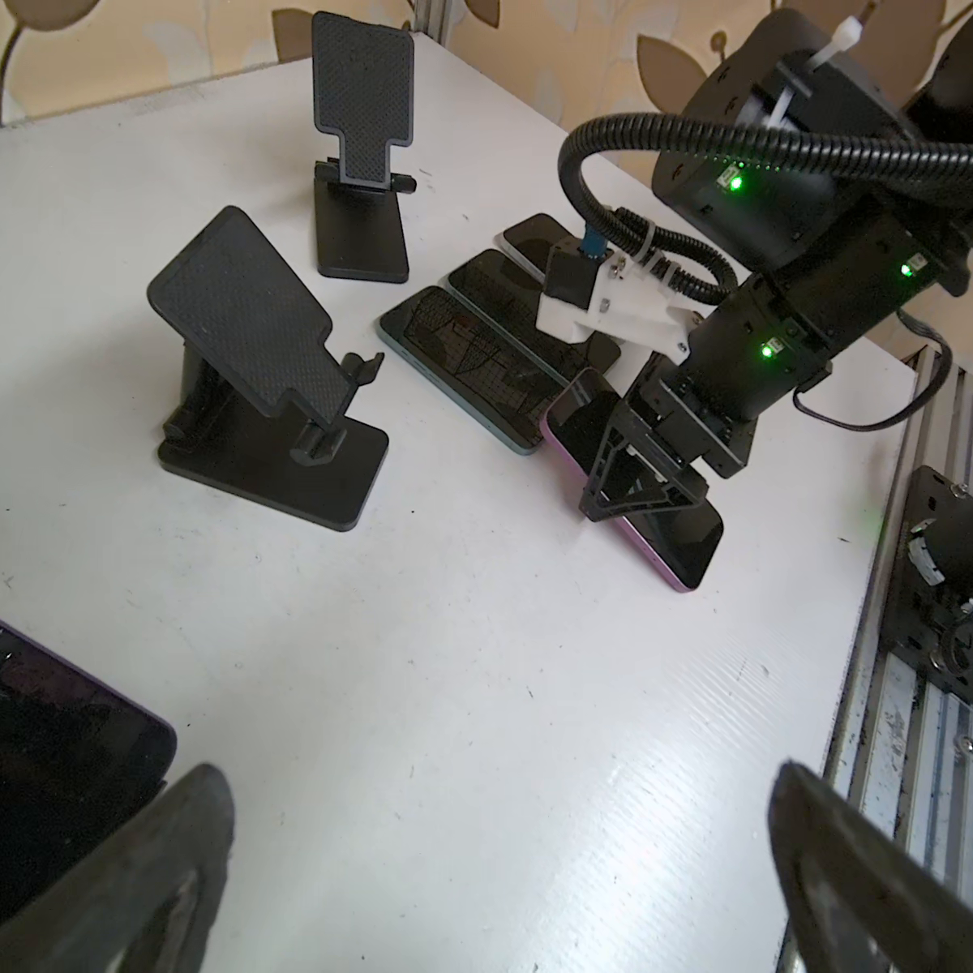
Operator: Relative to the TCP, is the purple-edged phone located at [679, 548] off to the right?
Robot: yes
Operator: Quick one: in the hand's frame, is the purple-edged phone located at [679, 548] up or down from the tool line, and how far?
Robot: The up/down move of the end effector in its own frame that lines it up with the purple-edged phone located at [679, 548] is 109 mm down.
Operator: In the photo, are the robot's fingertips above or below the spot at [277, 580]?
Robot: In the photo, the robot's fingertips are below the spot at [277, 580].
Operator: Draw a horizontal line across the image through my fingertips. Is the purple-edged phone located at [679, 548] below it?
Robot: No.
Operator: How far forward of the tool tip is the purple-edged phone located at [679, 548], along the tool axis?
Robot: In the gripper's forward direction, the gap from the tips to the purple-edged phone located at [679, 548] measures 242 mm.
